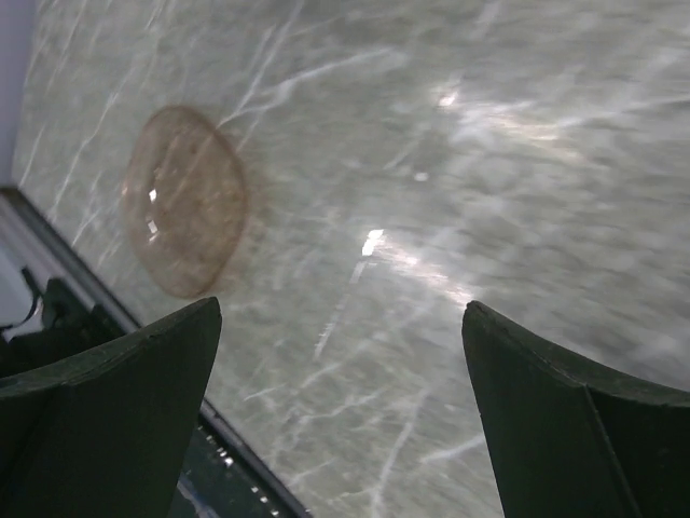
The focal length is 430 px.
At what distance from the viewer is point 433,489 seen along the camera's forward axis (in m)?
0.260

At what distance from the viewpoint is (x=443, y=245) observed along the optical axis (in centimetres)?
24.5

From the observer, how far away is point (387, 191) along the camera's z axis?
261 mm

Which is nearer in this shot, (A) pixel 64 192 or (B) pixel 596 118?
(B) pixel 596 118

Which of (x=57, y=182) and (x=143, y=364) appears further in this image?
(x=57, y=182)

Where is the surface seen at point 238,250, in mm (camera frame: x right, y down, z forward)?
(-90, -5, 333)

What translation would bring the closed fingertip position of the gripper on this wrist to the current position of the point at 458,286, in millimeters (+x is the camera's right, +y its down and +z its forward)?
(65, -2, 93)

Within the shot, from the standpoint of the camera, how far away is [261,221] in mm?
318

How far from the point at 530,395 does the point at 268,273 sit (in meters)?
0.250

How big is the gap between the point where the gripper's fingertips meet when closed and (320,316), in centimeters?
14.9

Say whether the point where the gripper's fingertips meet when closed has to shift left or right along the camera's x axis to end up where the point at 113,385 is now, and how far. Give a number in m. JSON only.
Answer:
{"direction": "left", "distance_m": 0.043}

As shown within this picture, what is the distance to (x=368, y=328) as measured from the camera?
0.276 metres

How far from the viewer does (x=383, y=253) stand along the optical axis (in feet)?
0.872

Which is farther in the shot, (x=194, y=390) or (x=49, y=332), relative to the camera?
(x=49, y=332)

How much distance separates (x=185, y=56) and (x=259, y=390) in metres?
0.279

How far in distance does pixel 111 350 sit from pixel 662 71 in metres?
0.235

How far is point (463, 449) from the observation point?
0.814 ft

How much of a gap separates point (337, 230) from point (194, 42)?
20.5cm

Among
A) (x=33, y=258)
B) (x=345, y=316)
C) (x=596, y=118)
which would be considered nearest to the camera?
(x=596, y=118)

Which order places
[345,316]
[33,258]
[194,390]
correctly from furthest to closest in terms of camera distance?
[33,258] → [345,316] → [194,390]

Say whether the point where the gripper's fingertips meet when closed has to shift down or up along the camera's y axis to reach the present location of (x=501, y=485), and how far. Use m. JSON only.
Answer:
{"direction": "down", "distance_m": 0.041}

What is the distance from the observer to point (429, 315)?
0.253 metres

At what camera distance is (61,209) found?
0.481m

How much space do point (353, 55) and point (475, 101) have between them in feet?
0.287

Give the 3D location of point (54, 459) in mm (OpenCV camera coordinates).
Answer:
(-49, 33, 69)

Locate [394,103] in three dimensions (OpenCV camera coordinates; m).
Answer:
(0.024, -0.092, 0.254)

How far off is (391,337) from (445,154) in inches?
4.53
